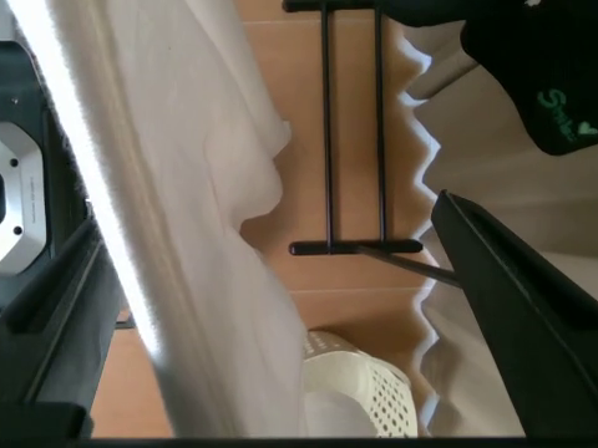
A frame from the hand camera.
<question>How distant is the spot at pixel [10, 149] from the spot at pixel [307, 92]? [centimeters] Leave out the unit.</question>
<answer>98.2</answer>
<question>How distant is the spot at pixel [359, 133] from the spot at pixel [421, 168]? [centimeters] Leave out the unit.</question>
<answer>21.9</answer>
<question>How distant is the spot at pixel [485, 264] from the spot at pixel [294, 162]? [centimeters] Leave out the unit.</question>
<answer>112.0</answer>
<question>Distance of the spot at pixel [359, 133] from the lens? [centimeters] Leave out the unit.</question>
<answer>123.2</answer>
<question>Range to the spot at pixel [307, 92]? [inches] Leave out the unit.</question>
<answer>47.5</answer>
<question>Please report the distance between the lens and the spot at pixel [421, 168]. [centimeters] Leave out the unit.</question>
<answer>126.0</answer>
